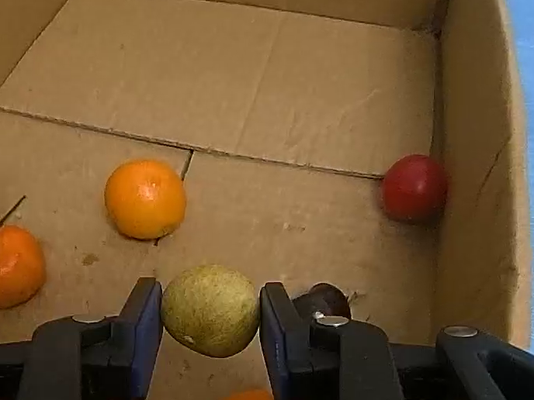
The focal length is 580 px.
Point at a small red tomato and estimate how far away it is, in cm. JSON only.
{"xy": [414, 184], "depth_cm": 26.2}
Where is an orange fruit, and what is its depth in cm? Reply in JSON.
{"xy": [147, 201], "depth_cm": 26.8}
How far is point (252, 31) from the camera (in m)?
0.38
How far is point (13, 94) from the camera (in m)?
0.35
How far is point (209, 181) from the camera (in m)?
0.30
